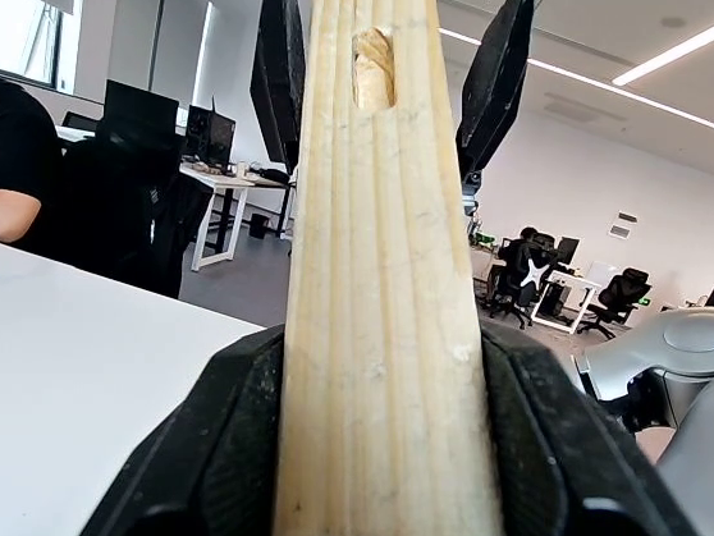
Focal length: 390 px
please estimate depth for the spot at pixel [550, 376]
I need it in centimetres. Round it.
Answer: 6 cm
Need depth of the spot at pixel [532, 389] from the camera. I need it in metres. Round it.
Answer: 0.06 m
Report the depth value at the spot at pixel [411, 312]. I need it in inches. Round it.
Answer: 3 in
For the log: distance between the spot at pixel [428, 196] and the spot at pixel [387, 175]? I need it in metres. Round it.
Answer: 0.01 m
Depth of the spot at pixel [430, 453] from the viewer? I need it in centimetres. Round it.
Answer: 6 cm
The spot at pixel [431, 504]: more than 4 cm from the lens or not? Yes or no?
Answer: yes
